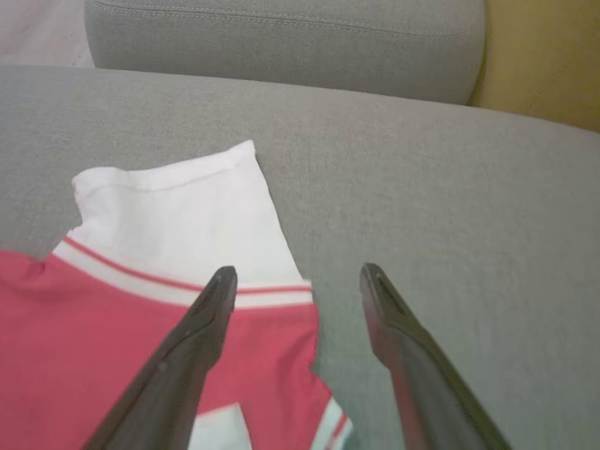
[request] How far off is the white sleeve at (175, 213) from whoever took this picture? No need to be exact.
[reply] 22 cm
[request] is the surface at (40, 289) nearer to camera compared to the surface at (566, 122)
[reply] Yes
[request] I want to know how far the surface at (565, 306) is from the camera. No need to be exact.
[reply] 20 cm
